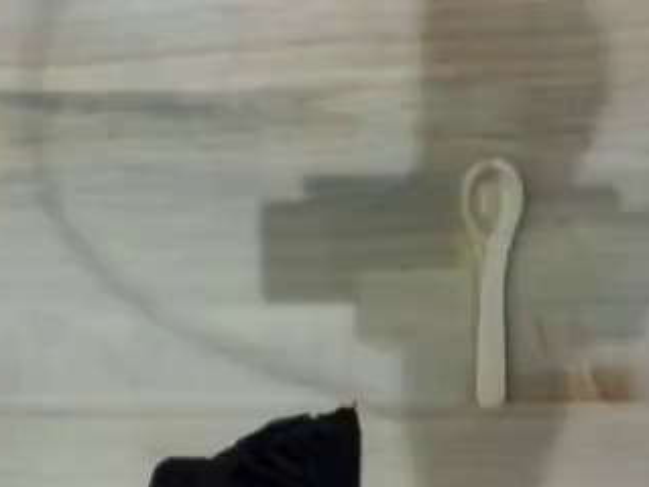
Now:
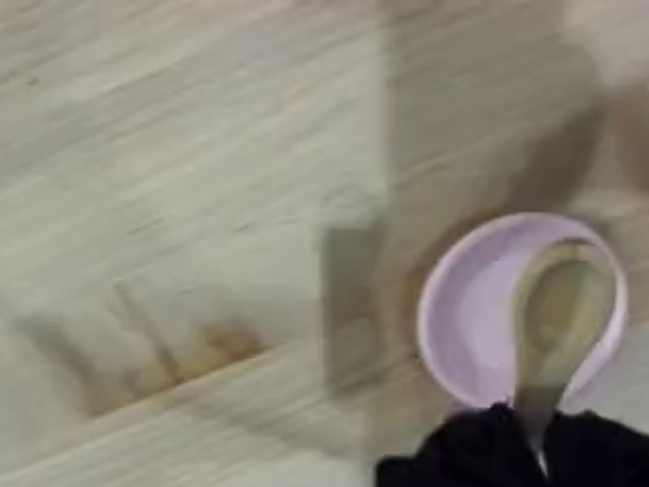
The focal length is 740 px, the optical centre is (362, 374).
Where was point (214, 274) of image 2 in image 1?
[629, 331]
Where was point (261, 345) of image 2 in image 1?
[629, 396]
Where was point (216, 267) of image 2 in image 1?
[633, 327]
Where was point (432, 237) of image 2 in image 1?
out of view
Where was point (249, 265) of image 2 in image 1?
out of view
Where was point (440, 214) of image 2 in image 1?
out of view
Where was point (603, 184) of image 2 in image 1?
out of view
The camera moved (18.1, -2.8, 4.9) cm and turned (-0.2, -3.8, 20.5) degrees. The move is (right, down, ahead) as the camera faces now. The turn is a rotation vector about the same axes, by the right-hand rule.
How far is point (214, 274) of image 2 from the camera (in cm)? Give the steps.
In image 1: (629, 331)
Lens distortion: small
Without the rotation = (629, 331) rotated by (0.2, 3.8, -20.5) degrees = (651, 225)
Parallax in x = 651 - 214 = 437 px
Pixels from centre = 651 - 362 = 289 px
Depth = (focal length * move right - pixels from centre * move ahead) / parallax = (740 * 18.1 - 289 * 4.9) / 437 = (13394 - 1416.1) / 437 = 11977.9 / 437 = 27.4 cm
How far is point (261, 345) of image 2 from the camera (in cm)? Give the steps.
In image 1: (629, 396)
Lens distortion: small
Without the rotation = (629, 396) rotated by (0.2, 3.8, -20.5) degrees = (675, 288)
Parallax in x = 675 - 261 = 414 px
Pixels from centre = 675 - 362 = 313 px
Depth = (focal length * move right - pixels from centre * move ahead) / parallax = (740 * 18.1 - 313 * 4.9) / 414 = (13394 - 1533.7) / 414 = 11860.3 / 414 = 28.6 cm
